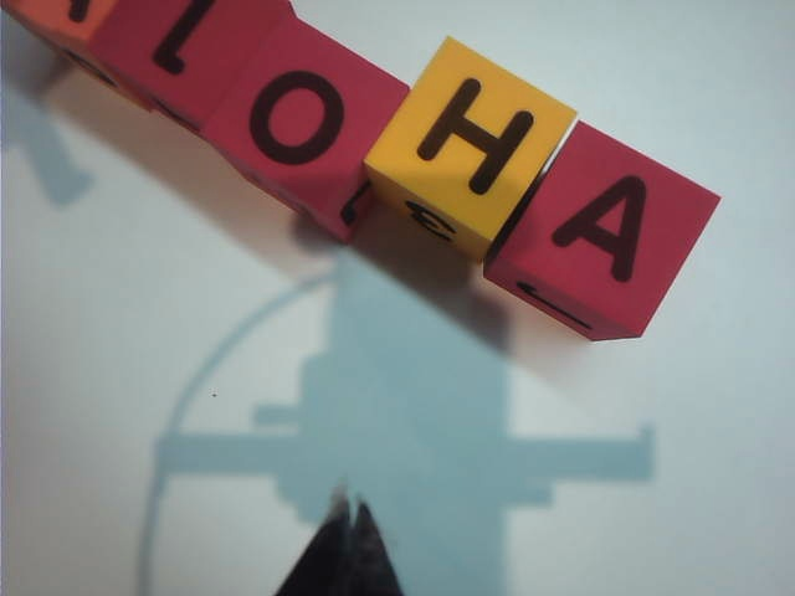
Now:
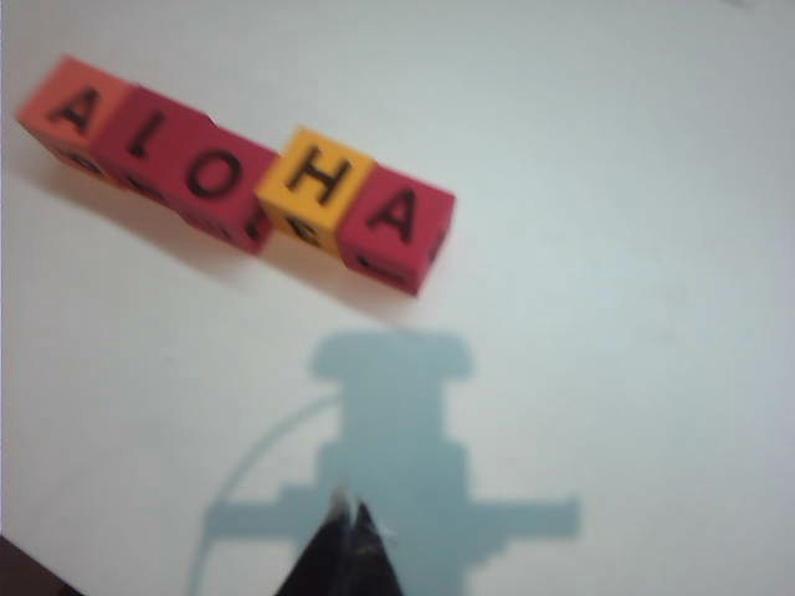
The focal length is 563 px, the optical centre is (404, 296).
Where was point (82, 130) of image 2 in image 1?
[79, 13]
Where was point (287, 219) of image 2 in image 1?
[409, 202]
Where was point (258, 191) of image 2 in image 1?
[369, 154]
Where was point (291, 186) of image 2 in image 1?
[424, 151]
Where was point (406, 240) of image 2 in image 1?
[622, 275]
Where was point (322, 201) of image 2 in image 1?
[476, 185]
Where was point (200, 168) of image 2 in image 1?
[274, 105]
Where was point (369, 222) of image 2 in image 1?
[558, 235]
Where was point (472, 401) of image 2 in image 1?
[666, 519]
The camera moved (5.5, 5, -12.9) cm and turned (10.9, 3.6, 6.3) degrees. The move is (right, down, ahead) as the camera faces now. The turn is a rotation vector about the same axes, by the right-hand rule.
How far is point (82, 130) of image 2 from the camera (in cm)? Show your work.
Match in image 1: (79, 13)
Lens distortion: small
Corrected for the turn = (79, 13) rotated by (-10.9, -3.6, -6.3) degrees = (31, 165)
Parallax in x = 31 - 82 = -51 px
Pixels from centre = 31 - 404 = -373 px
Depth = (focal length * move right - pixels from centre * move ahead) / parallax = (563 * 5.5 - (-373) * (-12.9)) / (-51) = (3096.5 - 4811.7) / (-51) = -1715.2 / (-51) = 33.6 cm
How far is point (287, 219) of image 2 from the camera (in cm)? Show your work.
Match in image 1: (409, 202)
Lens distortion: small
Corrected for the turn = (409, 202) rotated by (-10.9, -3.6, -6.3) degrees = (369, 312)
Parallax in y = 312 - 219 = 93 px
Pixels from centre = 312 - 296 = 16 px
Depth = (focal length * move down - pixels from centre * move ahead) / parallax = (563 * 5 - 16 * (-12.9)) / 93 = (2815 - (-206.4)) / 93 = 3021.4 / 93 = 32.5 cm
